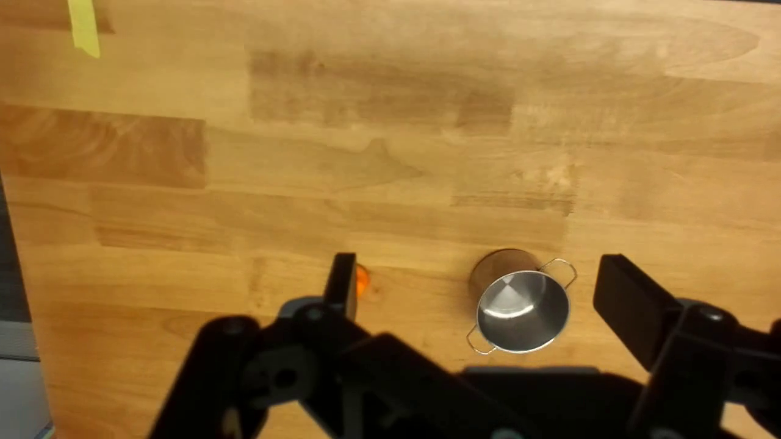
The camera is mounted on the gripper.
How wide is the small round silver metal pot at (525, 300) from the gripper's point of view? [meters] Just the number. 0.098
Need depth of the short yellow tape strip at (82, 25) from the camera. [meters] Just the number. 0.446
